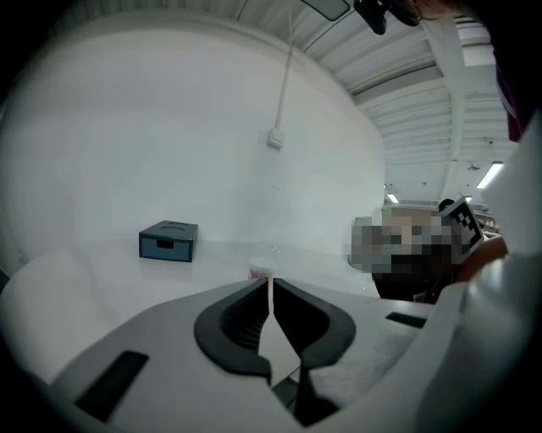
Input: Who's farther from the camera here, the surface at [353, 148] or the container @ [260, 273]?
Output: the surface at [353, 148]
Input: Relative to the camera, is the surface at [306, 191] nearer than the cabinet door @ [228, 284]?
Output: I'd need a view that shows the cabinet door, and this one doesn't.
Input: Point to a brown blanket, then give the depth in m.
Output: The camera can't see the brown blanket from here.
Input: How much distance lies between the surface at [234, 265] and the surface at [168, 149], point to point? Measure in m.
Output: 0.549 meters
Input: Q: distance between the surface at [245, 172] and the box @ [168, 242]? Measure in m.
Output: 0.449 meters
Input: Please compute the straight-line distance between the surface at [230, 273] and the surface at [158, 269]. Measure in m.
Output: 0.181 meters
